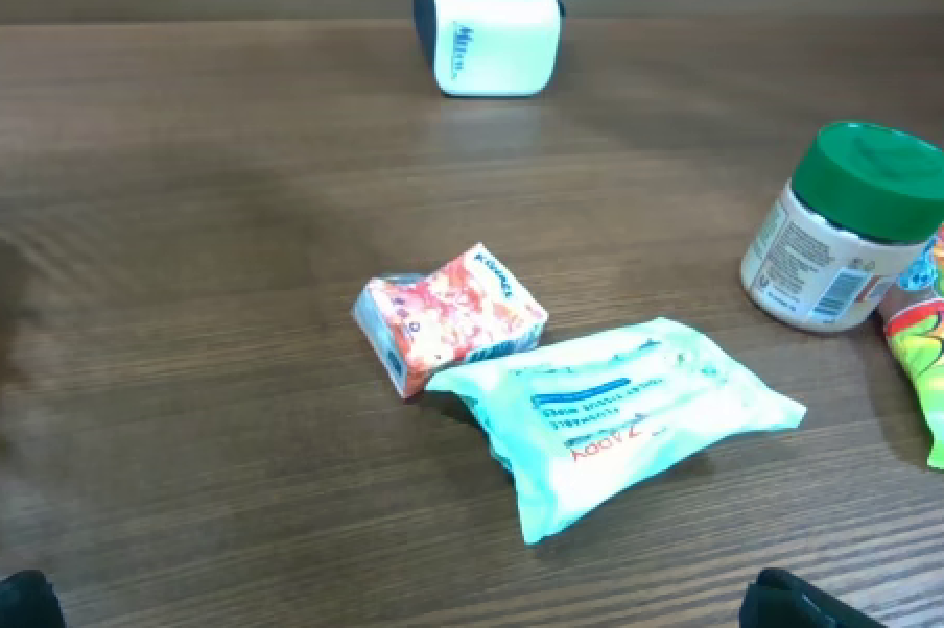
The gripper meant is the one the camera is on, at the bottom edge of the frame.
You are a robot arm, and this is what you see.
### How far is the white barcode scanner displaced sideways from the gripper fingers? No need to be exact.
53 millimeters right.

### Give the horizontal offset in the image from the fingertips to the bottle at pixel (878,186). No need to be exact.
202 millimeters right or so.

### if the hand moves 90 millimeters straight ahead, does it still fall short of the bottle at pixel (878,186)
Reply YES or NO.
YES

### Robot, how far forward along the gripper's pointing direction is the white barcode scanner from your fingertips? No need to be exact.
Roughly 439 millimeters ahead of the tips.

